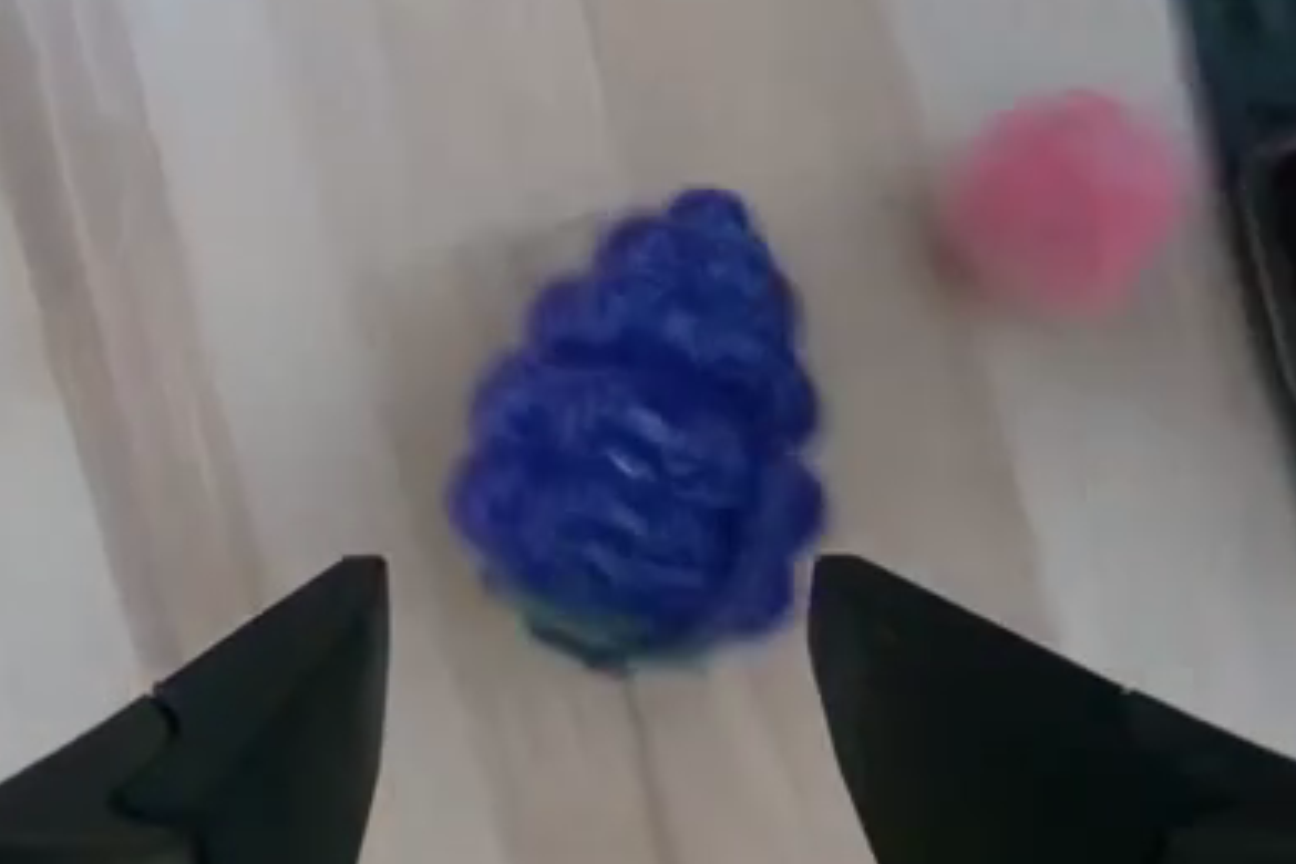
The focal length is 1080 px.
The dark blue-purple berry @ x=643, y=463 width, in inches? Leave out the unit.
1.8

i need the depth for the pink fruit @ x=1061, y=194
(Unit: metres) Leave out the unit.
0.144

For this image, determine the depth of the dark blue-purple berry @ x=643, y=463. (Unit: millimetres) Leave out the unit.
126

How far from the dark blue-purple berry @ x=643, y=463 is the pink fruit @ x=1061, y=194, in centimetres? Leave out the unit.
7.1

